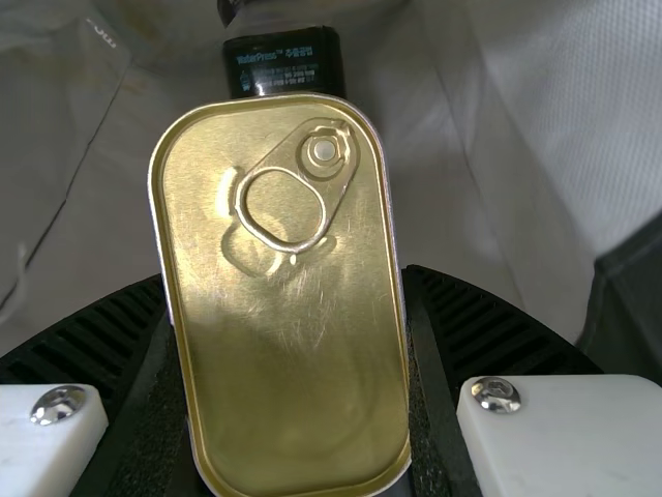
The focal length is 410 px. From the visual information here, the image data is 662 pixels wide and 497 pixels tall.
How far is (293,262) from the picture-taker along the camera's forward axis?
0.09 meters

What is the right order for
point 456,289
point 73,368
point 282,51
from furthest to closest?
point 282,51, point 456,289, point 73,368

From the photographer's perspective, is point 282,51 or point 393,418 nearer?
point 393,418

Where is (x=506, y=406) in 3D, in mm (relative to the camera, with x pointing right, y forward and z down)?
(26, 61, 24)

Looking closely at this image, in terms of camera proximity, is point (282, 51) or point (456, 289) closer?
point (456, 289)

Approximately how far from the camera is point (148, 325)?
0.09 meters

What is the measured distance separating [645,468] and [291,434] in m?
0.07

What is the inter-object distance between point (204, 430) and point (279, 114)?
74 millimetres

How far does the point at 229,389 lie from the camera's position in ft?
0.31

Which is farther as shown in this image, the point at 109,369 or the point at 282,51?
the point at 282,51

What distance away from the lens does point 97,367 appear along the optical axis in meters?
0.08

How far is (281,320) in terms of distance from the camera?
9.3 centimetres

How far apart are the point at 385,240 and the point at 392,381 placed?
33 millimetres

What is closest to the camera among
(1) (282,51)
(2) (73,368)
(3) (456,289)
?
(2) (73,368)

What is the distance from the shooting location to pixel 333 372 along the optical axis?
94 millimetres

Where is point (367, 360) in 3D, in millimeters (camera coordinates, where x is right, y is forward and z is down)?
(8, 94, 26)

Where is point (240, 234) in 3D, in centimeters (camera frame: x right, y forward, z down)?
(-2.1, 9.2, -0.3)

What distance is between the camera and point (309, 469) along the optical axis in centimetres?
9.4

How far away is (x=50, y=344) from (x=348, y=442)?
0.219ft

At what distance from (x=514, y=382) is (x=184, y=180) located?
0.08 meters

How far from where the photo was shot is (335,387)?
9.4cm

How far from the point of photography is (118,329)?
8.6 cm

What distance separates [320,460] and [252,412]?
0.02 m
